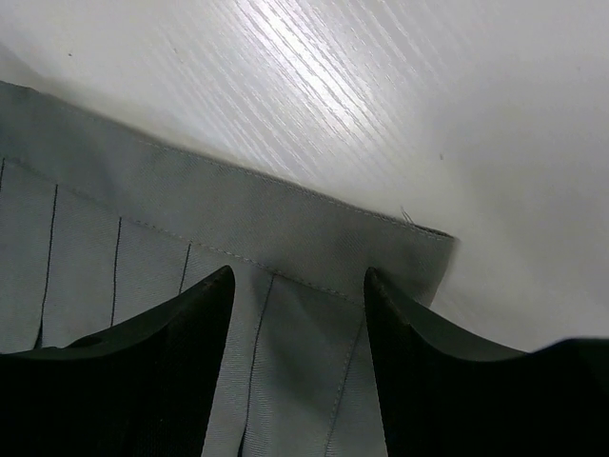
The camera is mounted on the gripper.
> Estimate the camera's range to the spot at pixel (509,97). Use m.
0.132 meters
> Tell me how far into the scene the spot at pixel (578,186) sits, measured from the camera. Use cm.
13.3 centimeters
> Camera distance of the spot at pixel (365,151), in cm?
14.9 centimeters
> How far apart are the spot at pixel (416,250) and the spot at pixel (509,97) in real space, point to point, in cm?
6.5 centimeters
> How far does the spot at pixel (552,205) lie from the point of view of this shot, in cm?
13.6 centimeters
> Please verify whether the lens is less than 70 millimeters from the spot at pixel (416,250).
nope
